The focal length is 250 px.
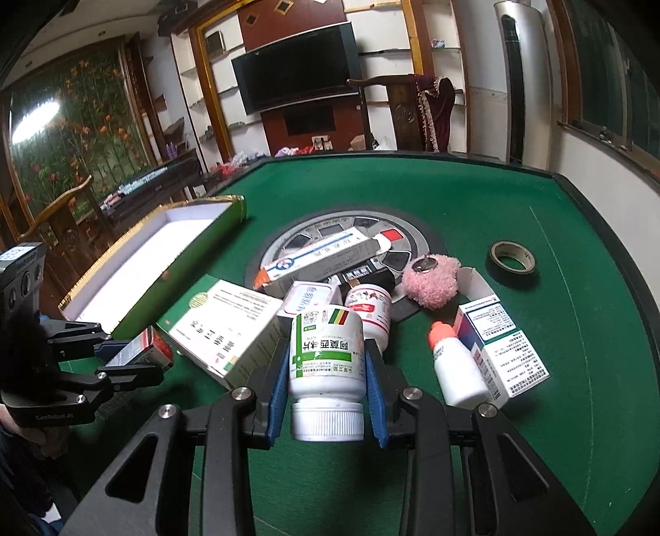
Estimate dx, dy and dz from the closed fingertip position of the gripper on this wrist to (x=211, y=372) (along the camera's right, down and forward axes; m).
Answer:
(-0.077, 0.025, 0.018)

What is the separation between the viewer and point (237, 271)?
11.67 inches

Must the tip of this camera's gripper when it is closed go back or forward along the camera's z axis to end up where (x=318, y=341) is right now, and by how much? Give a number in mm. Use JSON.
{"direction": "back", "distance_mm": 30}

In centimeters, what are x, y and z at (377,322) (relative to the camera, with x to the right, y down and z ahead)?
(3.4, 2.8, 16.5)

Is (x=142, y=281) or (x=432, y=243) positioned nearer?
(x=432, y=243)

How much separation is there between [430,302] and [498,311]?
0.187ft

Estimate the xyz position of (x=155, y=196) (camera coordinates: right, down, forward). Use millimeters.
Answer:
(-1185, -577, 1408)

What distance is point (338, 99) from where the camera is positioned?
1.846 m

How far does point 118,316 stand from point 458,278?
1.362ft

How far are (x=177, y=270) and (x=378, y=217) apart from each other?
271 mm

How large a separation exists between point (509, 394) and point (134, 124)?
373.9cm

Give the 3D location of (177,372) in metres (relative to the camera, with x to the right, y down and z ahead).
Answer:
(-0.138, 0.086, 0.196)

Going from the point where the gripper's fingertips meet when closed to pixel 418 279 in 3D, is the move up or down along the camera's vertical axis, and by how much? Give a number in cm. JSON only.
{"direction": "up", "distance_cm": 3.6}

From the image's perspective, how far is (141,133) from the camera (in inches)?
85.69

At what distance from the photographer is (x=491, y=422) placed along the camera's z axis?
5.9cm

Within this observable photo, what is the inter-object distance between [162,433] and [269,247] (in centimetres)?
28.5

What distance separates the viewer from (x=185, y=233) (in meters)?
0.401

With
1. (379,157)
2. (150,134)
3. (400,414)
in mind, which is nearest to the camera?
(400,414)

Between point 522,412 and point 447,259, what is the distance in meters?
0.142

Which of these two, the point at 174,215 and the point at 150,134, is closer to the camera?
the point at 174,215

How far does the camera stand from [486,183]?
1.262 feet

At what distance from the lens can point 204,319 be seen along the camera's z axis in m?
0.179

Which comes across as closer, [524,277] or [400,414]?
[400,414]

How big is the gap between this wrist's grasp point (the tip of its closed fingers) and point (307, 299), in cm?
5.0

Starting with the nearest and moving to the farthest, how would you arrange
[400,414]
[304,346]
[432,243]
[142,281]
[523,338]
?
[400,414], [304,346], [523,338], [432,243], [142,281]

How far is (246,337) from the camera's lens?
16.1 cm

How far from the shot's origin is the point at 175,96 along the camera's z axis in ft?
7.067
